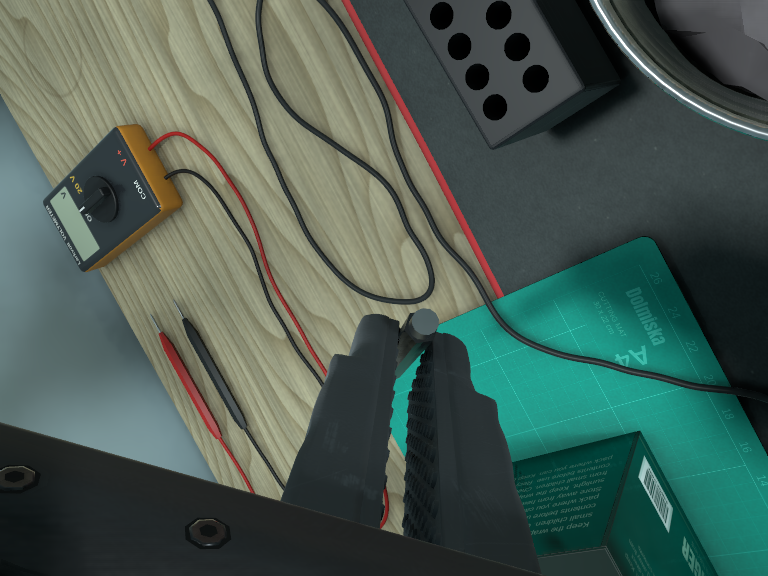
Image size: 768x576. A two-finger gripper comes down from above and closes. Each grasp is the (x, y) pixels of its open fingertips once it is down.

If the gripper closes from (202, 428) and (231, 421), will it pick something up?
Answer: Yes

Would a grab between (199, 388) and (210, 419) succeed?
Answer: No

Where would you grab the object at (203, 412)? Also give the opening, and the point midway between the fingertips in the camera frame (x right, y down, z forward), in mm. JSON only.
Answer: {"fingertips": [[177, 389], [208, 373]], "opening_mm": 48, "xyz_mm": [-163, 80, 526]}

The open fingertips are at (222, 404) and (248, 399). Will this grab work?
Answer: Yes

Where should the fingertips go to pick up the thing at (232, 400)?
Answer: [[202, 380], [239, 372]]

